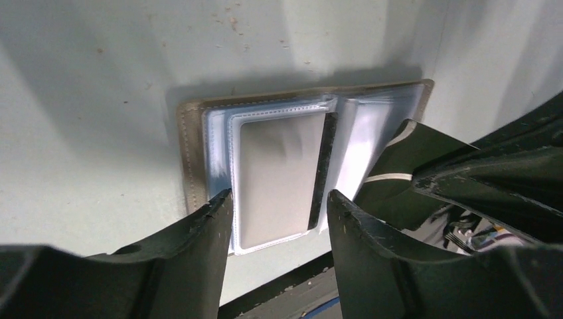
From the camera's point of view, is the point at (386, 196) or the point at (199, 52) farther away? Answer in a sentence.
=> Out of the point at (199, 52) and the point at (386, 196), the one further from the camera is the point at (386, 196).
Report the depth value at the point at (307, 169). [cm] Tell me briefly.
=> The point at (307, 169) is at a depth of 16.8 cm.
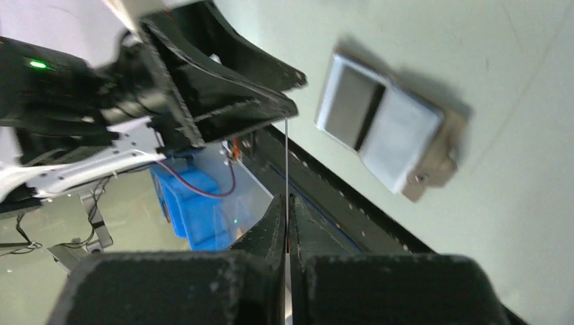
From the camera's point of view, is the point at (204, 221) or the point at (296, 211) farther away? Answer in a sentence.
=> Out of the point at (296, 211) and the point at (204, 221), the one further from the camera is the point at (204, 221).
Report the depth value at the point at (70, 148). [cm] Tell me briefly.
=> The point at (70, 148) is at a depth of 27.6 cm.
